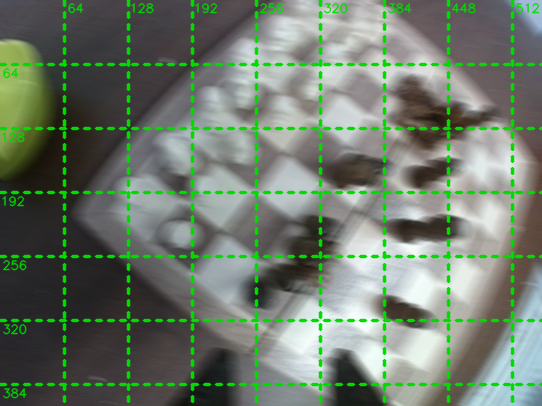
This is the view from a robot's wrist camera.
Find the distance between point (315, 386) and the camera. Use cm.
16.1
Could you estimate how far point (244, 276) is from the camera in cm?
16.6
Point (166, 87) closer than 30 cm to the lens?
Yes.
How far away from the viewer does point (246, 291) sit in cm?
16.1
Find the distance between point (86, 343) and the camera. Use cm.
16.9
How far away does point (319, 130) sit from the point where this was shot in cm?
18.4
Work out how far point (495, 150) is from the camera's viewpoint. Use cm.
20.6
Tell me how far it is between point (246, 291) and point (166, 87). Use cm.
15.8
